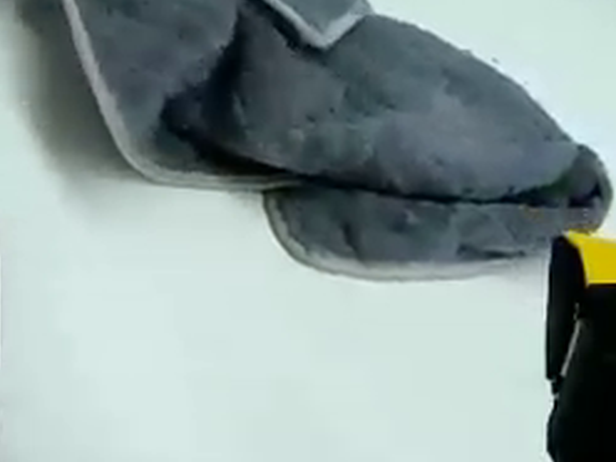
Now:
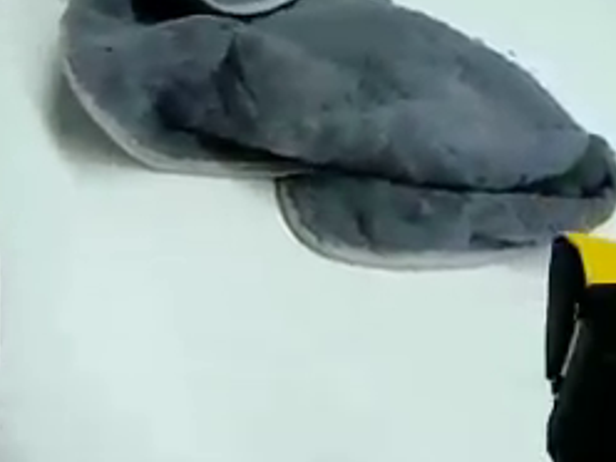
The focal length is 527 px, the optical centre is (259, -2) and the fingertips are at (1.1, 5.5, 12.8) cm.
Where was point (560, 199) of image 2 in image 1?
[547, 210]
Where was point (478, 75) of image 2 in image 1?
[465, 86]
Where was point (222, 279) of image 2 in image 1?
[213, 288]
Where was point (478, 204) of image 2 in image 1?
[464, 215]
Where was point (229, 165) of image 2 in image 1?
[219, 176]
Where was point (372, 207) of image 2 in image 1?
[358, 219]
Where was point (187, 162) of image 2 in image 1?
[179, 173]
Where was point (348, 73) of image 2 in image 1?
[334, 84]
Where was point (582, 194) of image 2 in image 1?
[570, 205]
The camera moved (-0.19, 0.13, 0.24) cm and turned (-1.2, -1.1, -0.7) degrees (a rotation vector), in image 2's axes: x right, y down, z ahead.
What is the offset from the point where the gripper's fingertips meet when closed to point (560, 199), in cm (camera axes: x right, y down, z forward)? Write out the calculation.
In image 1: (547, 210)
Lens distortion: too large to triangulate
Depth ≈ 21.6 cm
Right of the camera ≈ 14.8 cm
Down from the camera ≈ 10.0 cm
From the fingertips = (right, down, depth) − fingertips = (14.8, 10.0, 21.6) − (1.1, 5.5, 12.8) = (13.7, 4.5, 8.8) cm
Would the fingertips close on that exact spot? no
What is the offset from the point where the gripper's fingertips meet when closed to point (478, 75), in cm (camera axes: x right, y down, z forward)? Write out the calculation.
In image 1: (465, 86)
Lens distortion: too large to triangulate
Depth ≈ 30.0 cm
Right of the camera ≈ 13.3 cm
Down from the camera ≈ 4.7 cm
From the fingertips = (right, down, depth) − fingertips = (13.3, 4.7, 30.0) − (1.1, 5.5, 12.8) = (12.2, -0.8, 17.2) cm
Would the fingertips close on that exact spot? no
